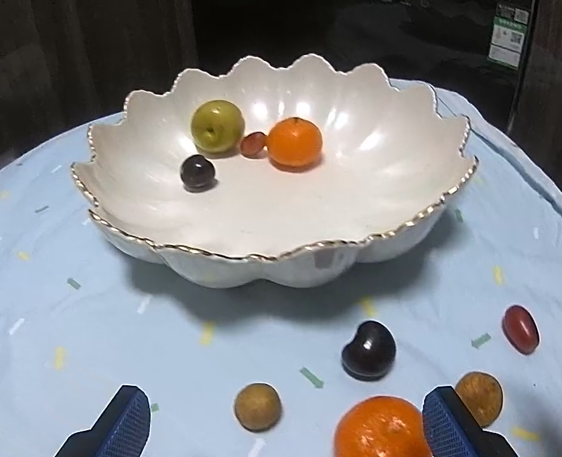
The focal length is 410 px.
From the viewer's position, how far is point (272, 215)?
0.296m

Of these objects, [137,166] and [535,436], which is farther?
[137,166]

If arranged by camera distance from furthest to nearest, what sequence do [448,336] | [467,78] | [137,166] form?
1. [467,78]
2. [137,166]
3. [448,336]

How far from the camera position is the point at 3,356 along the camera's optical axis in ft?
0.701

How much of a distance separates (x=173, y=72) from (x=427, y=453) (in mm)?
819

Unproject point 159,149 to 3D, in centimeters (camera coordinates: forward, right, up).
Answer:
(34.6, -10.6, 7.0)

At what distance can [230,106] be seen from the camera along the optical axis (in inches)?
13.65

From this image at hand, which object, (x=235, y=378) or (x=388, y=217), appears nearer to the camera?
(x=235, y=378)

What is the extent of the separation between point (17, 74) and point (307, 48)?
1.527ft

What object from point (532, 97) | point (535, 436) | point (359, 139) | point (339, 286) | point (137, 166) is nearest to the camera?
point (535, 436)

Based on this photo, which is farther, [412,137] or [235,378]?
[412,137]

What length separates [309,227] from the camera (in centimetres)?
28.5

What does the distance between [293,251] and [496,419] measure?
0.136 metres

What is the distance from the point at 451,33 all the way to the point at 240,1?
1.193 feet

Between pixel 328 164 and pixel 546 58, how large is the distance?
35.0 centimetres

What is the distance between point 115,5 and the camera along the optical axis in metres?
0.611

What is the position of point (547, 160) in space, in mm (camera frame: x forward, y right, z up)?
(490, 375, 108)

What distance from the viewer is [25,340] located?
22.4cm

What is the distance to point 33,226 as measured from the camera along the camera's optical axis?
0.314 m

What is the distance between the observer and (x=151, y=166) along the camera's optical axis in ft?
1.092

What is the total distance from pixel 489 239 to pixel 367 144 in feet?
0.453

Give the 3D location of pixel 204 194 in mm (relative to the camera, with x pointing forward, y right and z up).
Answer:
(320, -60, 27)

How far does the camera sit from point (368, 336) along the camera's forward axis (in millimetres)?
197
